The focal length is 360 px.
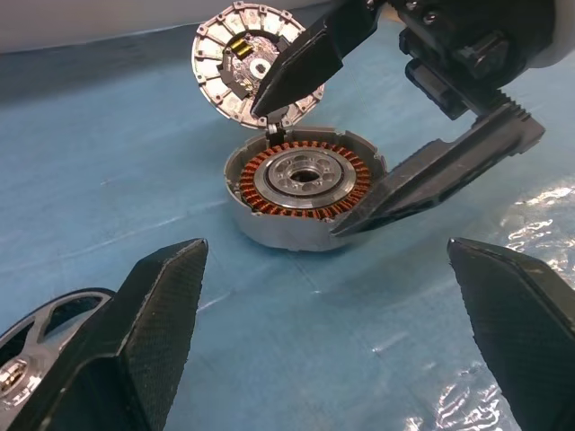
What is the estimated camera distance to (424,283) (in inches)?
7.04

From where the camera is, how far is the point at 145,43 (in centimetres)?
46.8

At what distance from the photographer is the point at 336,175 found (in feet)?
0.666

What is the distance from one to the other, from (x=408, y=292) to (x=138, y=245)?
15.5 centimetres

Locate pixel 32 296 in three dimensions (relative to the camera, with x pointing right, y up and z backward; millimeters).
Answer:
(-140, -43, -188)

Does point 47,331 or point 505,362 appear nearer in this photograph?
point 505,362

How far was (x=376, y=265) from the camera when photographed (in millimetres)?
188

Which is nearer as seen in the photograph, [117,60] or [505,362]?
[505,362]

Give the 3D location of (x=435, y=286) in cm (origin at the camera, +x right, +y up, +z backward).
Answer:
(7.4, -3.4, -17.7)

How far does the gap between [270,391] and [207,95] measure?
0.576ft

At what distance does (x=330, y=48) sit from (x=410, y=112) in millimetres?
160

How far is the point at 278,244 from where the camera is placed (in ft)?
0.623

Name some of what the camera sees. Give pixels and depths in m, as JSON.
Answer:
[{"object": "silver cup", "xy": [296, 235], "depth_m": 0.183}, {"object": "lid", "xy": [237, 59], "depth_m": 0.232}]

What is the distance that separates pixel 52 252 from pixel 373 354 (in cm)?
19.4

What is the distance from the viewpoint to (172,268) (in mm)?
80

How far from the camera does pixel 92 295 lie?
0.506 feet

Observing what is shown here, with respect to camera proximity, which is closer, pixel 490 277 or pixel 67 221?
pixel 490 277

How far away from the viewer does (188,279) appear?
0.089m
